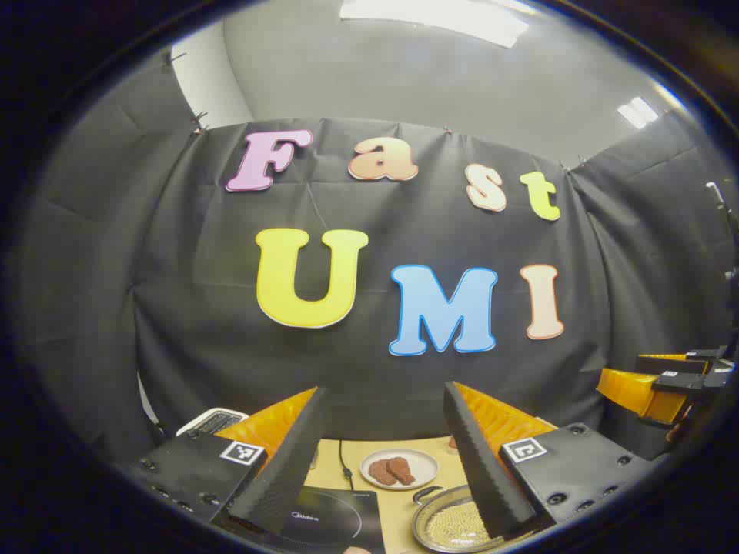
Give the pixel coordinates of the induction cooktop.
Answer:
[336, 520]

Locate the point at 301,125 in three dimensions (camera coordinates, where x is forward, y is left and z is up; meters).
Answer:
(0.784, 0.281, 0.693)

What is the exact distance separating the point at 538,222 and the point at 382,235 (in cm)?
61.0

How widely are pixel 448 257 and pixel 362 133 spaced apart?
2.023 feet

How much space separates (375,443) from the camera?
2.000 ft

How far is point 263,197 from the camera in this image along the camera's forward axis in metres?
0.719

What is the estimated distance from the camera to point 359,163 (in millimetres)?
776

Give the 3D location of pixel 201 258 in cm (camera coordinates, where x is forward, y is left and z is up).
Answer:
(68.5, 56.6, 6.9)

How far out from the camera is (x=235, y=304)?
67.3cm

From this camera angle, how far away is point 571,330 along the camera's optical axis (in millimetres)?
686

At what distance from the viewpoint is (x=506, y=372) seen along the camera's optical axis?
66.8 cm

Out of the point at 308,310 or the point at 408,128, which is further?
the point at 408,128

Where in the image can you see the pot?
(450, 523)

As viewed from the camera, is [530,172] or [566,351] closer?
[566,351]

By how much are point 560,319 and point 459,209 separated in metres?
0.598

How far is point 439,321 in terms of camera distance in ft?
2.248

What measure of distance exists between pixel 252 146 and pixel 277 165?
0.185 m

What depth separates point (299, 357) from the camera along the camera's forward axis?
66.3 cm
